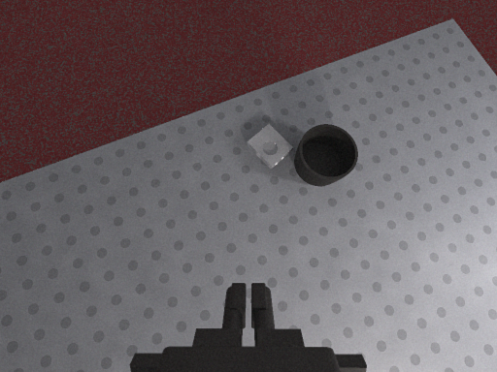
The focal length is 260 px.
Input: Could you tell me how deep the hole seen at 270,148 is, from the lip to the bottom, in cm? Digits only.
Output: 0.5
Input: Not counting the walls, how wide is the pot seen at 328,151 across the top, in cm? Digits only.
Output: 9.8
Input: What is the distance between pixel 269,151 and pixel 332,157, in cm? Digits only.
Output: 13.2
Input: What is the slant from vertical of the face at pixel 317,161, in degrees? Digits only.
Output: 90
